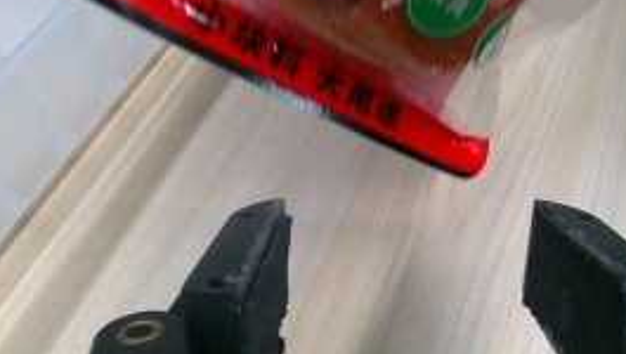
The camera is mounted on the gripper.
Prompt: Find the distance between the point at (x=499, y=333) and the camera. Report lengths in inches.
Response: 5.9

Prompt: What is the distance between the camera and the point at (x=8, y=326) in inches?
Response: 6.2

Prompt: Work out whether the point at (x=457, y=322) or the point at (x=572, y=64) is the more distant one.
Response: point at (x=572, y=64)

Prompt: How far does the point at (x=90, y=279) lie from the point of view of this shot in inches?
Response: 6.4

Prompt: Tell me the distance from the camera to the point at (x=178, y=88). Report lengths in inches.
Response: 7.9

